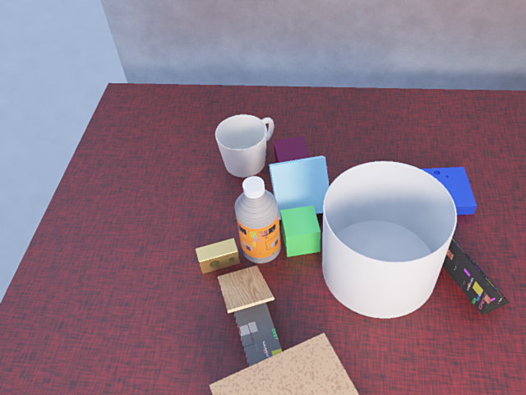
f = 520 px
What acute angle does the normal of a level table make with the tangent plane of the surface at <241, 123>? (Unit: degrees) Approx. 5°
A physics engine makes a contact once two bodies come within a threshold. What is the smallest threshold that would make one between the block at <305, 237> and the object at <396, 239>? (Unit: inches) Approx. 0.3 in
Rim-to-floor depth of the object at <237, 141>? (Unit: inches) Approx. 2.7 in
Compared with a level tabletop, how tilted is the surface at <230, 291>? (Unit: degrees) Approx. 37°
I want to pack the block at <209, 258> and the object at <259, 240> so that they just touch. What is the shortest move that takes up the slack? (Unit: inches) Approx. 0.4 in
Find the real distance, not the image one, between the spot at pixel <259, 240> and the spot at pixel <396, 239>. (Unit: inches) Approx. 8.8 in
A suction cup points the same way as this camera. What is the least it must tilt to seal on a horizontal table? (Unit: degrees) Approx. 40°
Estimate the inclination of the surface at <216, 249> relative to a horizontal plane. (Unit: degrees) Approx. 0°
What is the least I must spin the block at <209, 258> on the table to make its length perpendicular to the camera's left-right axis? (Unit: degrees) Approx. 78°
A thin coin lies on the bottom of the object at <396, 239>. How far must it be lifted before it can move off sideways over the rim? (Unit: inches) Approx. 5.4 in
